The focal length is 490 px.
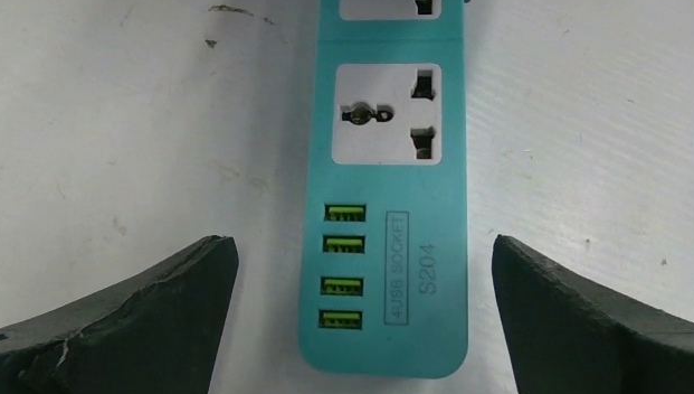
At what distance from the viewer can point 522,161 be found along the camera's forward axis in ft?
0.65

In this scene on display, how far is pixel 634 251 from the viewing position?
0.18 m

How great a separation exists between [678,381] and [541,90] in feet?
0.55

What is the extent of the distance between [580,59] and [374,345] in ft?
0.51

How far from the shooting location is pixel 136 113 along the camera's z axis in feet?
0.68

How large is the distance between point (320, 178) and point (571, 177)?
111 mm

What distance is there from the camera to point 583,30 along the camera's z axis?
8.31 inches

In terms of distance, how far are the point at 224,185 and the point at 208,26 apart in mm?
71

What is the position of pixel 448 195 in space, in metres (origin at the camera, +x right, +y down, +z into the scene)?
(0.027, -0.001, 0.138)

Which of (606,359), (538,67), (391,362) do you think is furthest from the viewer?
(538,67)

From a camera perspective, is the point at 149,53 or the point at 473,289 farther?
the point at 149,53

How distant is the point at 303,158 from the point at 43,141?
0.11 metres

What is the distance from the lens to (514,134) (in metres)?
0.20

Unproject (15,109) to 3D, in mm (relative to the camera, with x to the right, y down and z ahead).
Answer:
(-145, -38, 209)

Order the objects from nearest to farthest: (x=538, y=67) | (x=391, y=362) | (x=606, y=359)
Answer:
(x=606, y=359), (x=391, y=362), (x=538, y=67)

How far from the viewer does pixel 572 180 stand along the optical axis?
0.19m

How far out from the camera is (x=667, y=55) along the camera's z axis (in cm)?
20.5

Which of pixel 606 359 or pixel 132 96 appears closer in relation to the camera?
pixel 606 359

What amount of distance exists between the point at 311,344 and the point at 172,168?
108 mm

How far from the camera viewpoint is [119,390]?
3.40 inches

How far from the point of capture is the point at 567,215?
0.19 m

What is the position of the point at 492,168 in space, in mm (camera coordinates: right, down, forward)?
(56, -12, 197)

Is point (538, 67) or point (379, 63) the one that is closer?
point (379, 63)
